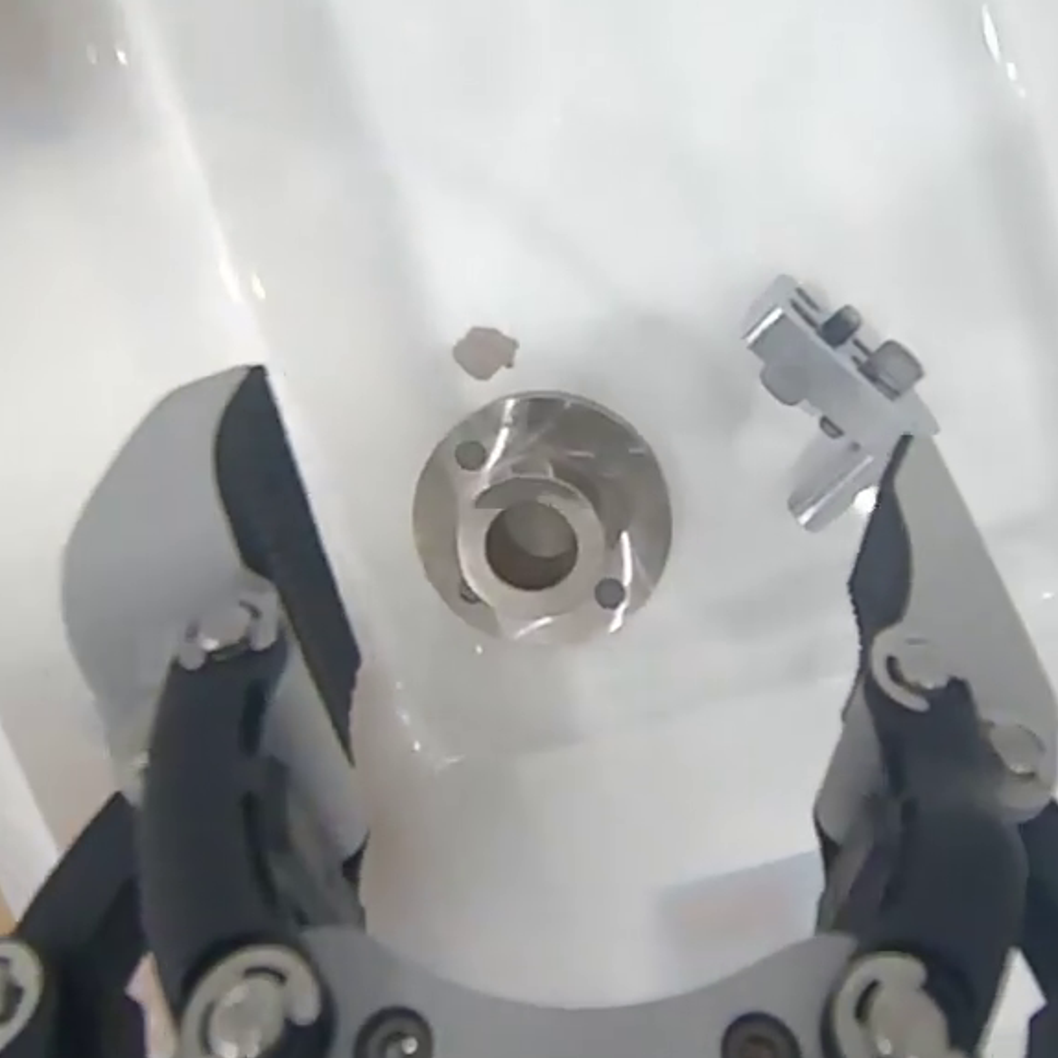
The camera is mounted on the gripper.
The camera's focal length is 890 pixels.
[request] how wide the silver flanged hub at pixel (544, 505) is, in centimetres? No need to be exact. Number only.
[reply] 6
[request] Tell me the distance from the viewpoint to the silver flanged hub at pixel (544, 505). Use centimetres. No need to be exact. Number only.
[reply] 19
